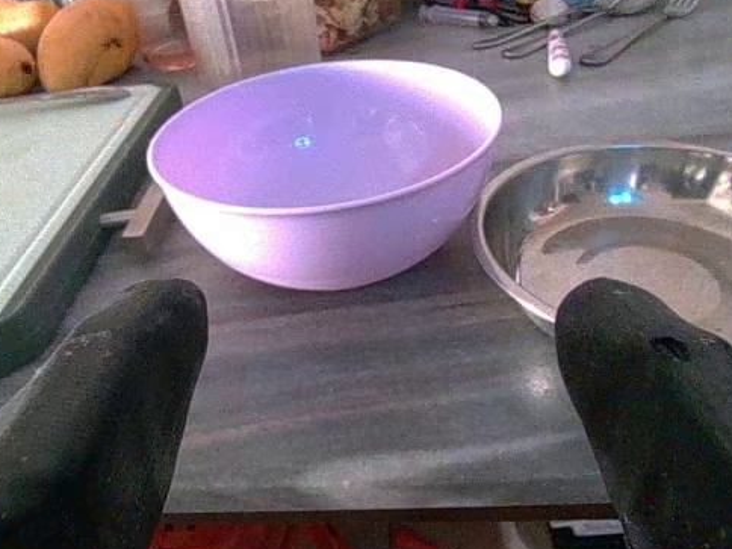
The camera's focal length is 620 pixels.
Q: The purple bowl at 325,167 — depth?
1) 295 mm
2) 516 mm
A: 1)
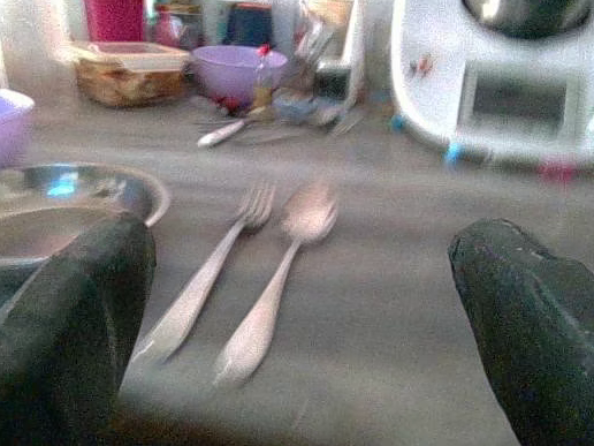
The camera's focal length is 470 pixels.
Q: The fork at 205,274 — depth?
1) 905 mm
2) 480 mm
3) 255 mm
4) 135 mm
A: 3)
